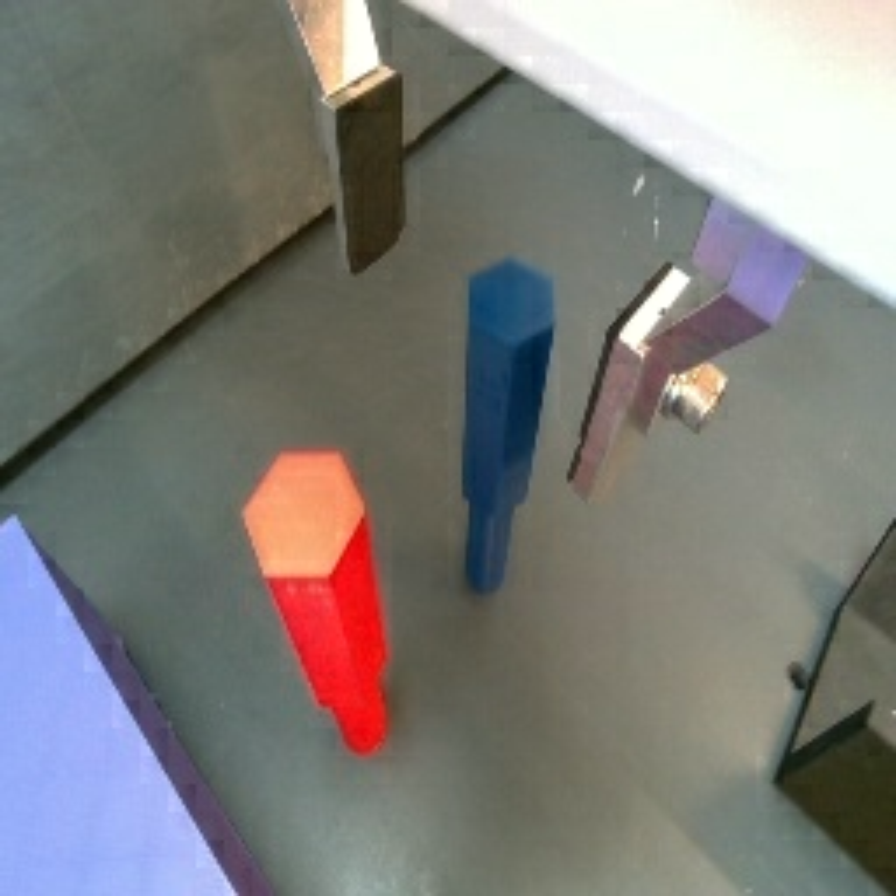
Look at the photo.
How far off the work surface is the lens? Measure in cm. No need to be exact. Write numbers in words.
Nineteen centimetres

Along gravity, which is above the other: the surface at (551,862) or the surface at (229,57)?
The surface at (229,57)

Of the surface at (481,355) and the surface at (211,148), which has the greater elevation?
The surface at (481,355)

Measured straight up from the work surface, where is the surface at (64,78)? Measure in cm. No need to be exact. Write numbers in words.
Seven centimetres

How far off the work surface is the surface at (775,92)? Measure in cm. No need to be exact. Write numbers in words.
Fifteen centimetres

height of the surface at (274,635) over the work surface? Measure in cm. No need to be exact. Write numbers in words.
Zero centimetres

